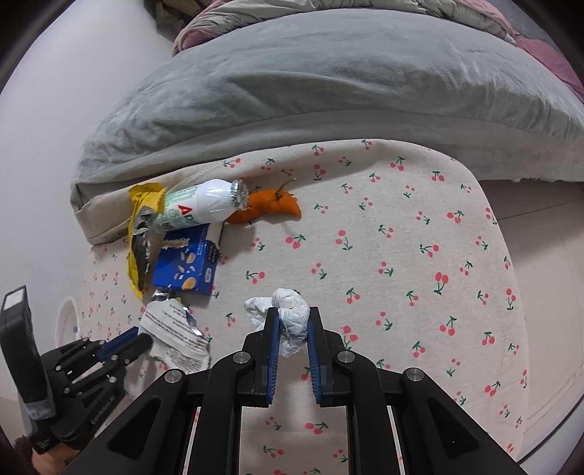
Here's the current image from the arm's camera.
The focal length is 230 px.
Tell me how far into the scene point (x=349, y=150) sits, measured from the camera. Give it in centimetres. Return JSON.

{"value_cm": 19.0}

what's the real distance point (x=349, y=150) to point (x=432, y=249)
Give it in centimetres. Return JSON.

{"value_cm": 11.6}

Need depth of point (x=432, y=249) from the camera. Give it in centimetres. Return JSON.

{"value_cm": 16.1}

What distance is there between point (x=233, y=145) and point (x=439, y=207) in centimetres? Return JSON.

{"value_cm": 20.4}

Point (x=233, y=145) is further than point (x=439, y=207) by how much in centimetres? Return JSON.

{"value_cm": 2.8}

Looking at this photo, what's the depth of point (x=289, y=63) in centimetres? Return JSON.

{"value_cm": 16.1}

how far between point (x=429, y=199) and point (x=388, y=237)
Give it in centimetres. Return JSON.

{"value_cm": 5.9}

